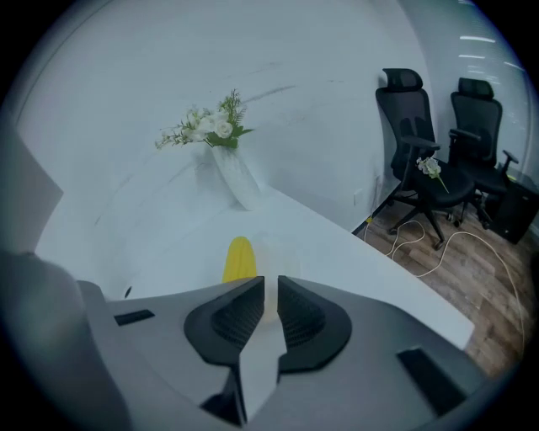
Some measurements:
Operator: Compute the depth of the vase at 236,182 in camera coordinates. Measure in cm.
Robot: around 34.9 cm
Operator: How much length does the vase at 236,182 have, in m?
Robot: around 0.201 m
